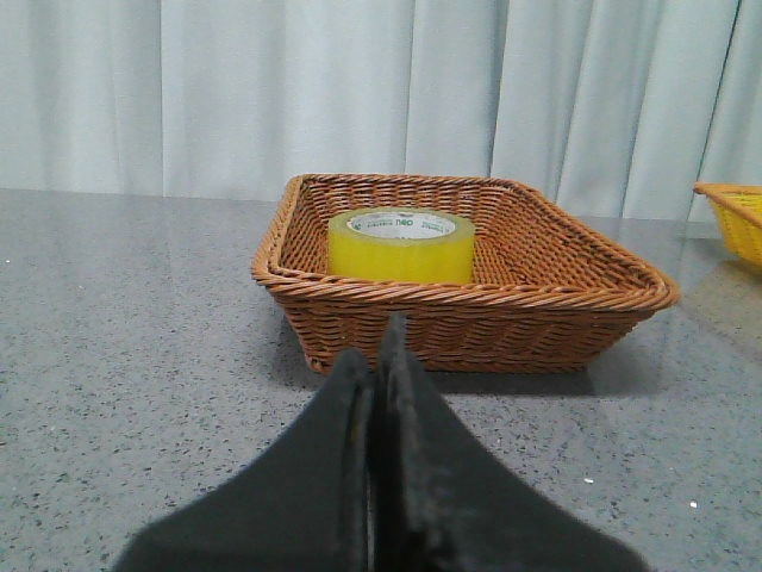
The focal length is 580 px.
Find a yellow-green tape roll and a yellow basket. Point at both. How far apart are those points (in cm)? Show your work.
Yellow-green tape roll: pixel (385, 243), depth ≈ 38.8 cm
Yellow basket: pixel (744, 207), depth ≈ 56.2 cm
Offset across the image ≈ 34.6 cm
Depth offset = 56.2 - 38.8 = 17.4 cm
Straight-line distance = √(offset across the image² + depth offset²) = √(34.6² + 17.4²) = 38.7 cm
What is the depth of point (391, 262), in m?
0.389
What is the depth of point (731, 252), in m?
0.660
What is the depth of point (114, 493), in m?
0.244
